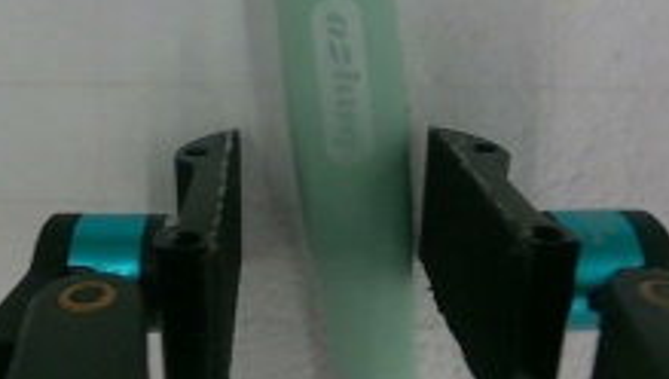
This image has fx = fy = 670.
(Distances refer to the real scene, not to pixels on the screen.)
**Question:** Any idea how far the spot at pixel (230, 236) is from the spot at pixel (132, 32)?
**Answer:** 3.9 cm

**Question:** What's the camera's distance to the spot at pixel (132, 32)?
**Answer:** 9.7 cm

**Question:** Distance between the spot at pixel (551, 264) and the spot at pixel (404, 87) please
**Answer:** 4.1 cm

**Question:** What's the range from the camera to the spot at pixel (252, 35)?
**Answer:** 9.8 cm

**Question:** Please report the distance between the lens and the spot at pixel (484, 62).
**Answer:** 10.1 cm

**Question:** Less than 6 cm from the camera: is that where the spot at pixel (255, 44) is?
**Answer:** no

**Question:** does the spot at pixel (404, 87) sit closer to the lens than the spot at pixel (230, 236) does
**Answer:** no

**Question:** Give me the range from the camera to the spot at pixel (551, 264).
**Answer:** 6.8 cm

